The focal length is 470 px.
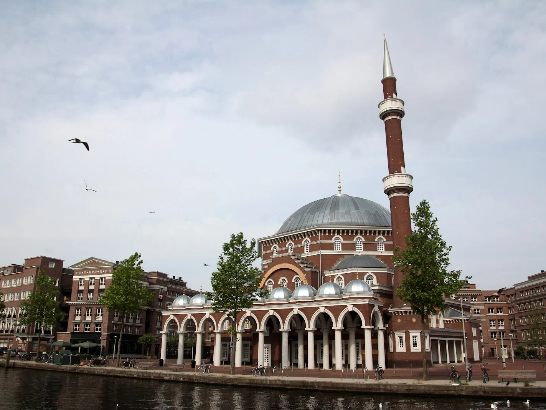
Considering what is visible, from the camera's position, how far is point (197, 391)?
3220 centimetres

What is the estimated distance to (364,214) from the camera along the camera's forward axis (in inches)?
2375

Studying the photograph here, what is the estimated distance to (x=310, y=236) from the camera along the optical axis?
5813 centimetres

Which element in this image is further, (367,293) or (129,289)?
(129,289)

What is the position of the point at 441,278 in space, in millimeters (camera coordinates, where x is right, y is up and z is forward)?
(12653, -5506, 35139)

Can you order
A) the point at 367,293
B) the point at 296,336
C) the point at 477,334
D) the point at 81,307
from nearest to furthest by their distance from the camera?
the point at 367,293, the point at 296,336, the point at 477,334, the point at 81,307

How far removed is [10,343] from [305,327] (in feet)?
192

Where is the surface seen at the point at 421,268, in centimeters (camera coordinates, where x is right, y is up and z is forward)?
(1127, -483, 3547)

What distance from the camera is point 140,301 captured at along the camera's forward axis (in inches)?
2145

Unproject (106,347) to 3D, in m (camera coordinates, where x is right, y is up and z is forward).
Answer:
(-25.20, -21.51, 70.53)

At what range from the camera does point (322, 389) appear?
105 ft

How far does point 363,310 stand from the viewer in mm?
41973

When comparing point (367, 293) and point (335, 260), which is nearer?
point (367, 293)

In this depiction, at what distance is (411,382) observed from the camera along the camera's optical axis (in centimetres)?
3097

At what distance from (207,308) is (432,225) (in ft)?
92.1

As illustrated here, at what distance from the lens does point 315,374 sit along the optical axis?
37.8 m

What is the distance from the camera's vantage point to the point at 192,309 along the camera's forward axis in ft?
179

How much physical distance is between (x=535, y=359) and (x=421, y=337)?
54495 millimetres

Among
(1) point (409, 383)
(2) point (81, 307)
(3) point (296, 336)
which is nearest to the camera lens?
(1) point (409, 383)

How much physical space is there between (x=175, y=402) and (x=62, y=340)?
5385 centimetres

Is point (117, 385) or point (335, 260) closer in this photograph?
point (117, 385)

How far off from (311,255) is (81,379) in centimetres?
2842

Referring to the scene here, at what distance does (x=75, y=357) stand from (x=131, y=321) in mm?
23180
